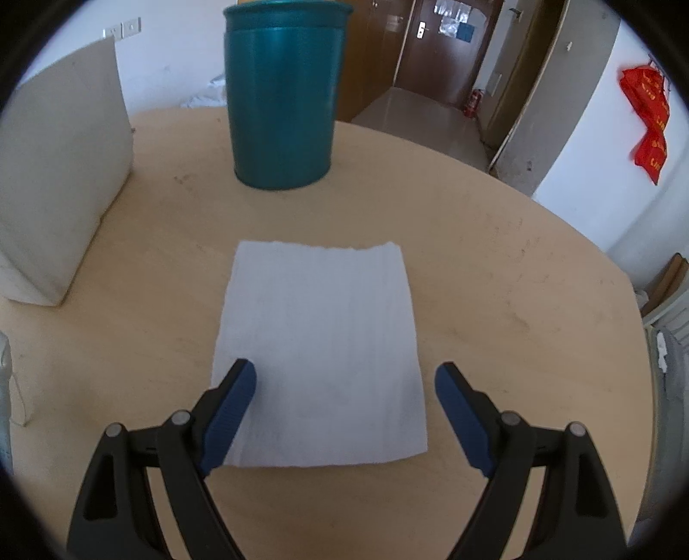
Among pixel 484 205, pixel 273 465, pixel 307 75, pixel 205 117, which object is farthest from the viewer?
pixel 205 117

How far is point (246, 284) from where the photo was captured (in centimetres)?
14.3

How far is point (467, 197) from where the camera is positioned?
0.729 ft

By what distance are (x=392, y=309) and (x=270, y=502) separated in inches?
4.69

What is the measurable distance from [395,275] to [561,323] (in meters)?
0.153

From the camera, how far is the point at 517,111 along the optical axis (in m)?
1.611

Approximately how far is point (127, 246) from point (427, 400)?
228mm

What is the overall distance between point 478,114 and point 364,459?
3.673 meters

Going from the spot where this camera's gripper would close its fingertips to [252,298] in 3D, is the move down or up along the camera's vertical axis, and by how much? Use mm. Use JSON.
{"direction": "up", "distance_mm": 34}

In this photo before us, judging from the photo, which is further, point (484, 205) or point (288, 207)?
point (484, 205)

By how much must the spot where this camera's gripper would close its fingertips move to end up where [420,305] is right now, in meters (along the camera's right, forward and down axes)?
(0.044, 0.024, -0.029)

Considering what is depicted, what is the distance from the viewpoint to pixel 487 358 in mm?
141

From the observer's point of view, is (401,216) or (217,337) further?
(401,216)

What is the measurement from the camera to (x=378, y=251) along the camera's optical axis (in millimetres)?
166

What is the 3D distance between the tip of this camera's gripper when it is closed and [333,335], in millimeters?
17

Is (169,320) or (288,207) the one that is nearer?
(169,320)

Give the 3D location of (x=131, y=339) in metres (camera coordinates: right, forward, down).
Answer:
(-0.125, 0.116, 0.027)

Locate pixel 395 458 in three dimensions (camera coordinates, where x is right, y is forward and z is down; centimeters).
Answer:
(2.4, 10.6, 7.9)

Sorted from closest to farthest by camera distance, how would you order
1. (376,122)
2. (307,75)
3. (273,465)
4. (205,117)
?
(273,465), (307,75), (205,117), (376,122)

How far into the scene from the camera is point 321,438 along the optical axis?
0.351 feet

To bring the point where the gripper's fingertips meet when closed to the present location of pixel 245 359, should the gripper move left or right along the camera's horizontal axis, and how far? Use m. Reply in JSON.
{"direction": "left", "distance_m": 0.046}

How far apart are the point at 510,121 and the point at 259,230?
2.754 m

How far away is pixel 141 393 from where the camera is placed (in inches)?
4.01

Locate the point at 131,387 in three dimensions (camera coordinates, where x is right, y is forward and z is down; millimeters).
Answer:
(-117, 102, 51)

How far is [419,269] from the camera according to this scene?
6.61 inches

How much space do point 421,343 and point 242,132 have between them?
184mm

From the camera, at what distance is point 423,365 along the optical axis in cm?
13.4
